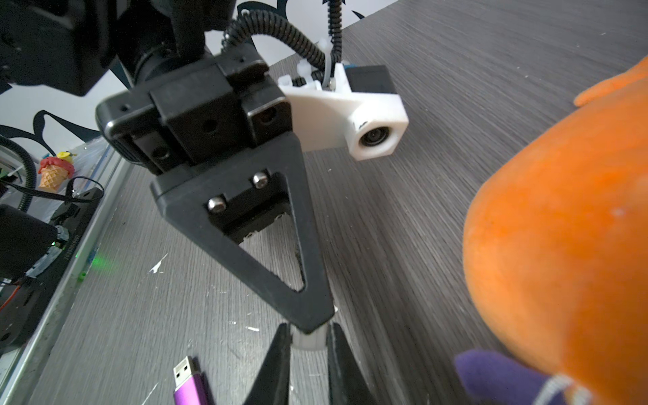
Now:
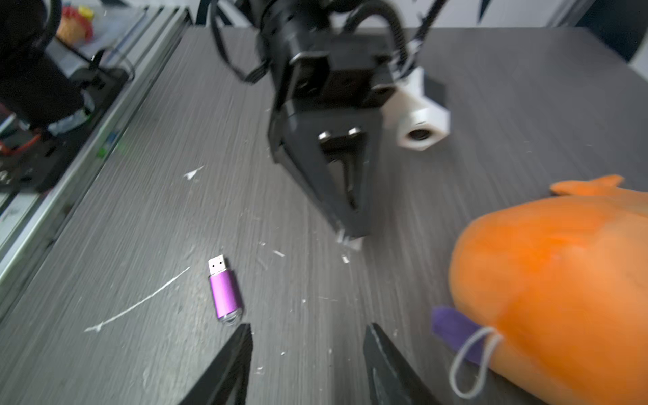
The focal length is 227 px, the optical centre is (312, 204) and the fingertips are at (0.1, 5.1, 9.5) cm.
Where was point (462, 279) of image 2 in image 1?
[487, 298]
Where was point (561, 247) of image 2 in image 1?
[617, 190]
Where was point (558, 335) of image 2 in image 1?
out of view
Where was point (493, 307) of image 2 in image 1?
[549, 340]
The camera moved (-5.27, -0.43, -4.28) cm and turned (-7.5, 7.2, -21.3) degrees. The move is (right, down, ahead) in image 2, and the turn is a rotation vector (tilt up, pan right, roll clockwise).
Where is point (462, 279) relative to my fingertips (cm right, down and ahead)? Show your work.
Same point in image 1: (487, 298)
Lens distortion: small
Corrected for the turn = (487, 298) rotated by (7.5, -7.2, 21.3) degrees = (404, 304)
Disparity in x = 404 − 462 = -58 px
Pixels from centre = 404 − 312 = 92 px
Depth = (focal length × move right − pixels from centre × move ahead) ÷ disparity = (227 × (-5.27) − 92 × (-4.28)) ÷ (-58) = (-1196.29 − (-393.76)) ÷ (-58) = -802.53 ÷ (-58) = 13.8 cm
Right of the camera ≈ 9.1 cm
Down from the camera ≈ 4.3 cm
Offset = (right, down, depth) − fingertips = (9.1, 4.3, 13.8) − (0.1, 5.1, 9.5) = (9.0, -0.8, 4.3) cm
Would the fingertips close on that exact spot? no
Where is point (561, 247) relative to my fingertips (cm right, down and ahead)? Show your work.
Same point in image 1: (617, 190)
Lens distortion: small
Corrected for the turn = (617, 190) rotated by (7.5, -7.2, 21.3) degrees = (538, 256)
Disparity in x = 538 − 561 = -23 px
Pixels from centre = 538 − 312 = 226 px
Depth = (focal length × move right − pixels from centre × move ahead) ÷ disparity = (227 × (-5.27) − 226 × (-4.28)) ÷ (-23) = (-1196.29 − (-967.28)) ÷ (-23) = -229.01 ÷ (-23) = 10.0 cm
Right of the camera = (x − centre x) × depth ÷ focal length = (561 − 312) × 10.0 ÷ 227 = 11.0 cm
Down from the camera = (y − centre y) × depth ÷ focal length = (247 − 204) × 10.0 ÷ 227 = 1.9 cm
Offset = (right, down, depth) − fingertips = (11.0, 1.9, 10.0) − (0.1, 5.1, 9.5) = (10.9, -3.2, 0.5) cm
Would the fingertips close on that exact spot? no
